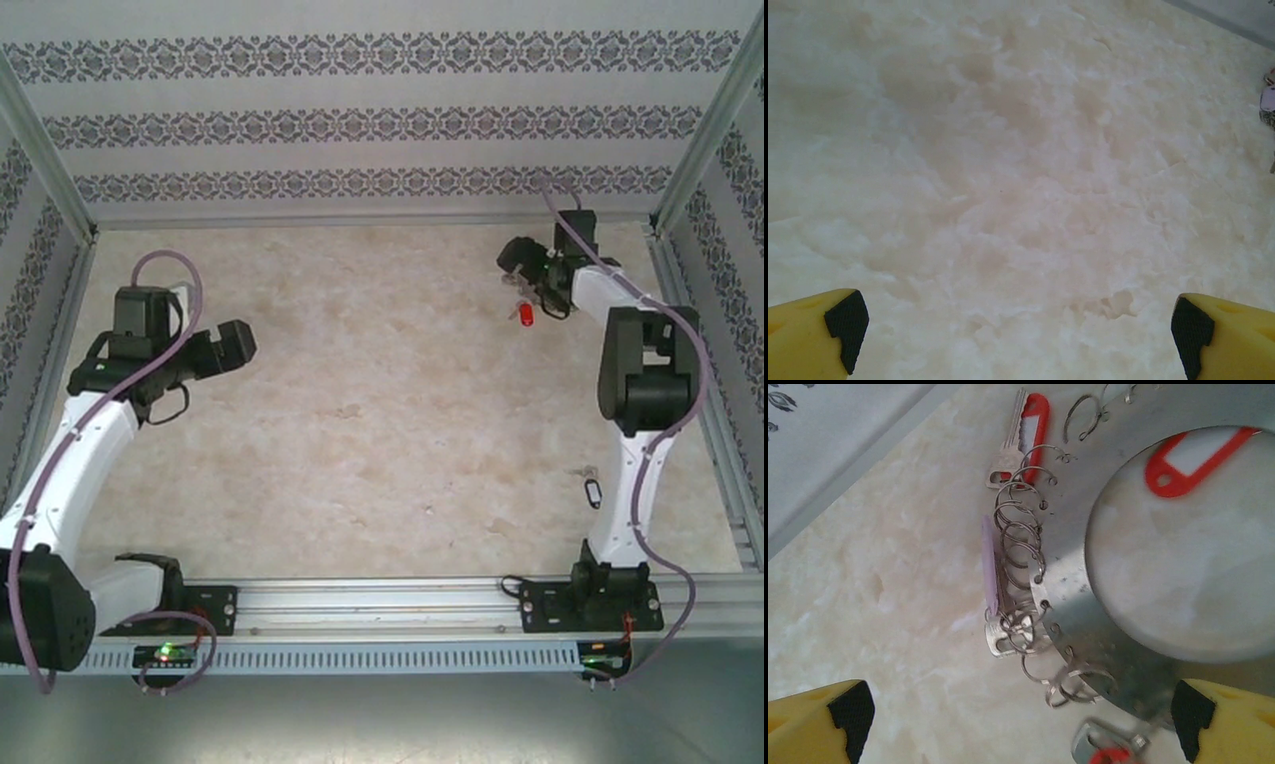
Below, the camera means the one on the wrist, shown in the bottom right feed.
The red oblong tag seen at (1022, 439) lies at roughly 6.4 inches from the camera.
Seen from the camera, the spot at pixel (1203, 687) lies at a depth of 3.3 inches.
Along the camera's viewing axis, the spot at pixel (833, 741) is 3.0 inches out.
